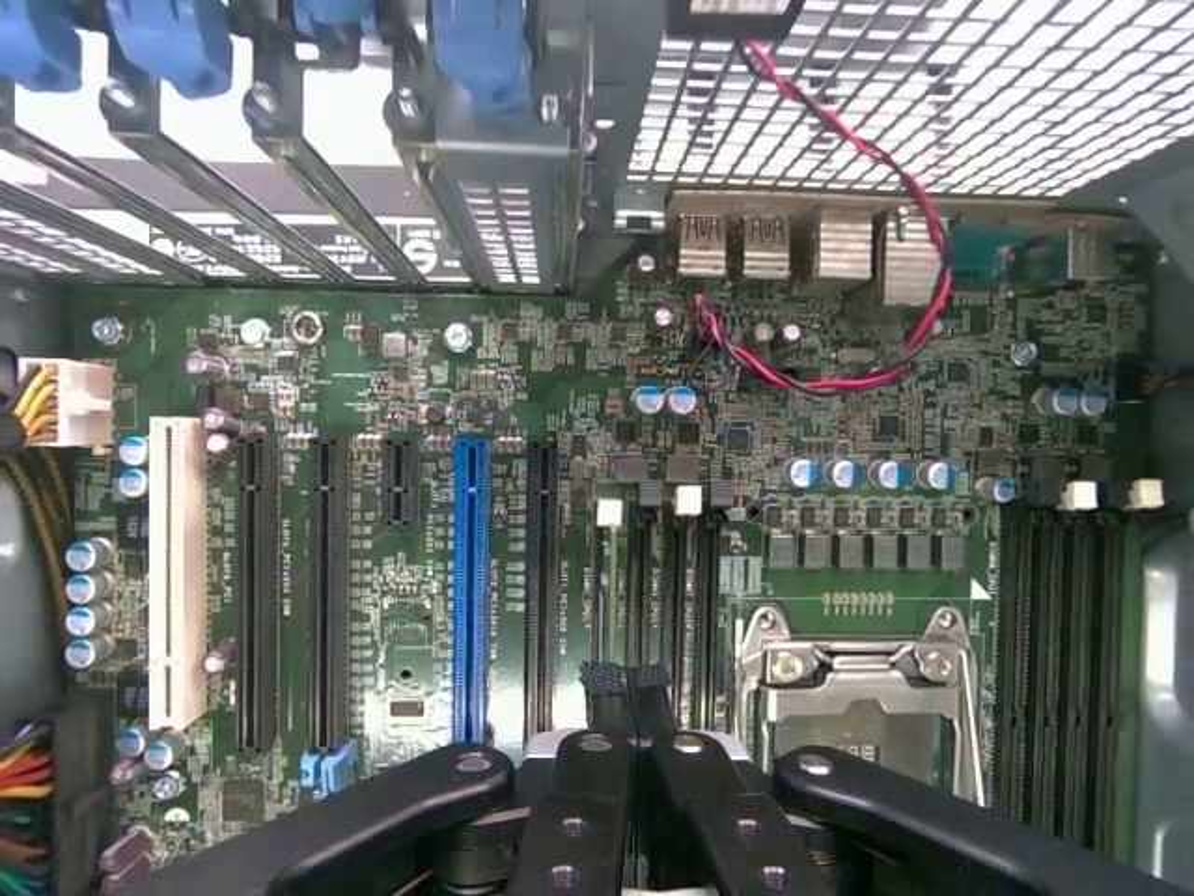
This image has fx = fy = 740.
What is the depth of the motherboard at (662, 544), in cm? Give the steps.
Physical size ≈ 30.6 cm
Edges: (113, 551), (1132, 539)
Size in pixels = √((1132 − 113)² + (551 − 539)²) = 1019 px
Distance from the camera = focal length × physical size / size in pixels = 740 × 30.6 / 1019 = 22.2 cm
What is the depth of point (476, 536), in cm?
21.0
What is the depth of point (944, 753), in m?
0.223
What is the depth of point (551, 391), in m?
0.217
